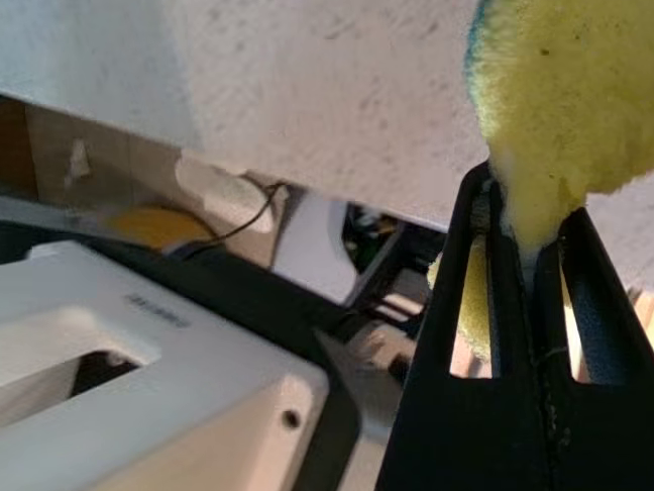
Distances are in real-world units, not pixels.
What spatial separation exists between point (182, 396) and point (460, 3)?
0.22 meters

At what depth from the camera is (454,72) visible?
22.9cm

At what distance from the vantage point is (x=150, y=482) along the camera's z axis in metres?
0.29

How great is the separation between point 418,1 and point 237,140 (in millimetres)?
107

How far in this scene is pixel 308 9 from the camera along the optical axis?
24.8 cm

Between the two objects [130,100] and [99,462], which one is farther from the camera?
[130,100]

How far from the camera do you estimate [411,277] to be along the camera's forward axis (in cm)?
98.3

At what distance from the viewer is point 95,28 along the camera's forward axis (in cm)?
30.7

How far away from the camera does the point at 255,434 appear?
1.180ft

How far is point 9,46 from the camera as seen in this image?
0.34 metres

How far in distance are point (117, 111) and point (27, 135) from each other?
1572mm

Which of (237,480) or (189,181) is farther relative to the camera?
(189,181)

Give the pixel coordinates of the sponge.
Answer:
(635, 17)

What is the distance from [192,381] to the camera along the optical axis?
13.21 inches

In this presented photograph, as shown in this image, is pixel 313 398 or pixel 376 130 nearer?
pixel 376 130

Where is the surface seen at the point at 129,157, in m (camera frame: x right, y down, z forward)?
(-0.453, -0.212, 1.638)

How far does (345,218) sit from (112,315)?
74.5 centimetres

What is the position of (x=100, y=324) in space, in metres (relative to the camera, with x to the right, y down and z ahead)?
(-0.116, 0.040, 0.372)
